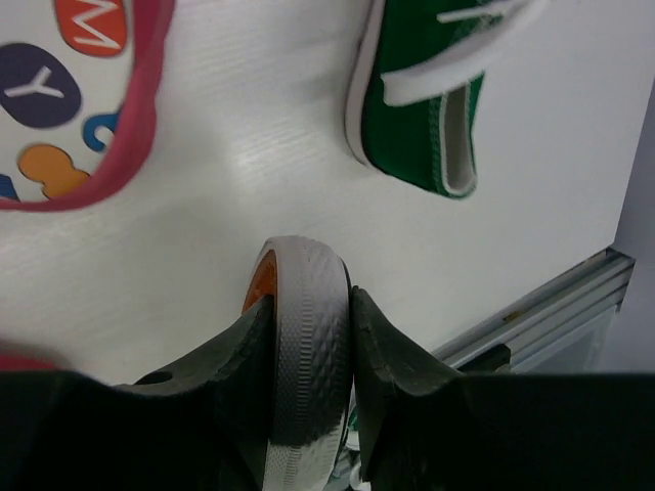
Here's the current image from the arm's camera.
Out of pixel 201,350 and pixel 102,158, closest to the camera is pixel 201,350.
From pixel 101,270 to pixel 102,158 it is 7.7 cm.
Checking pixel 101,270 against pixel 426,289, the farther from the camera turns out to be pixel 426,289.
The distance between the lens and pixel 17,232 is 18.0 cm.
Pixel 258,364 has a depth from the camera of 9.3 cm.
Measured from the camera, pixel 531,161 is 31.8 cm away.
